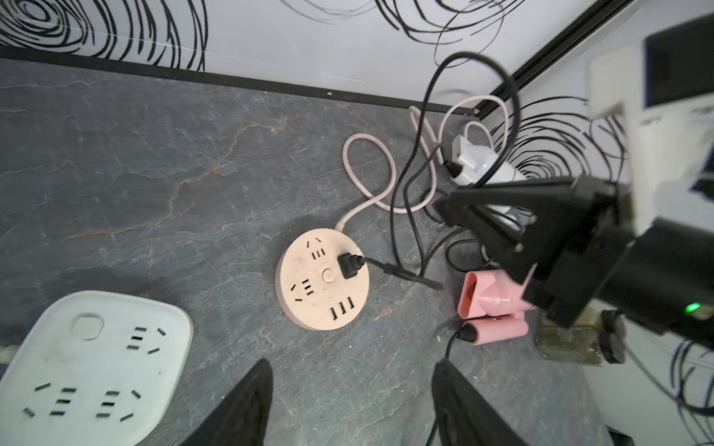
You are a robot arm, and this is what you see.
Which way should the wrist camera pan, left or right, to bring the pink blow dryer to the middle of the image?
Right
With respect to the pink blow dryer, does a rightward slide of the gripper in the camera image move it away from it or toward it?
Toward it
